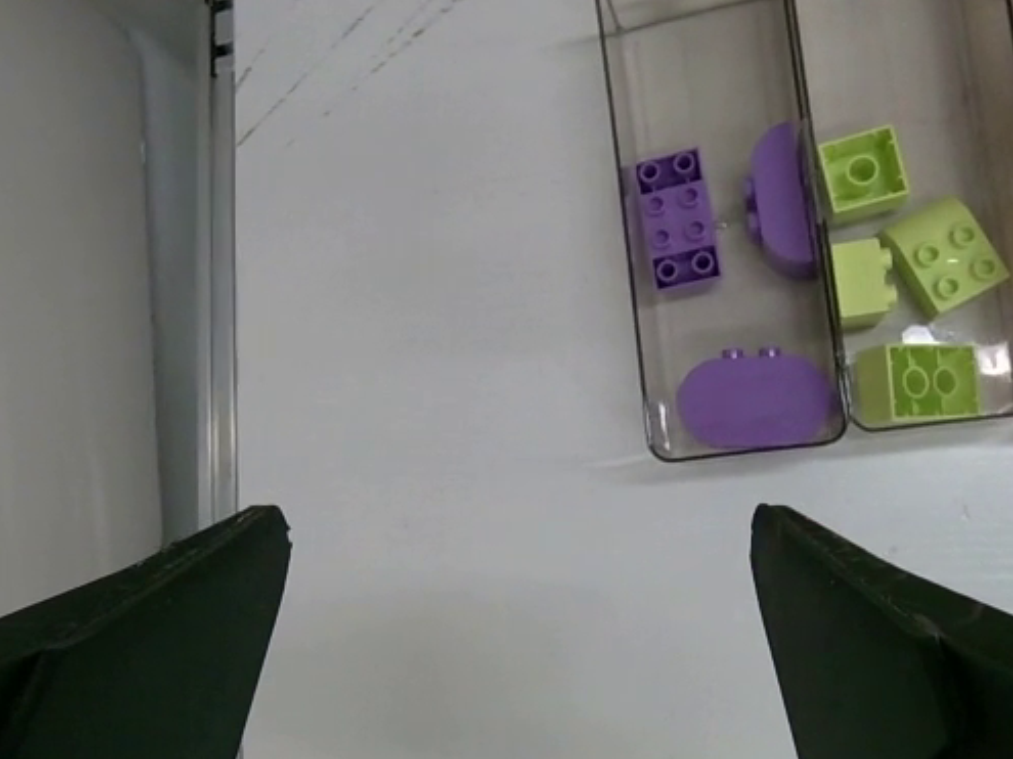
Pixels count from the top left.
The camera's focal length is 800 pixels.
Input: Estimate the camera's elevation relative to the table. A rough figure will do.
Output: 0.38m
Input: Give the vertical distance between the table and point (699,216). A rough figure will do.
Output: 0.02m
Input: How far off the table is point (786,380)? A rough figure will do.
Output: 0.04m
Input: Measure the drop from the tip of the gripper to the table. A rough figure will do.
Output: 0.24m
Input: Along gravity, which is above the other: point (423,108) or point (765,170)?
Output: point (765,170)
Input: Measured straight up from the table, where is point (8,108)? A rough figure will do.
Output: 0.05m
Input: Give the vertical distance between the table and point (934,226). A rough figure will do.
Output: 0.02m
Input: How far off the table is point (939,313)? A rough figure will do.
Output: 0.02m
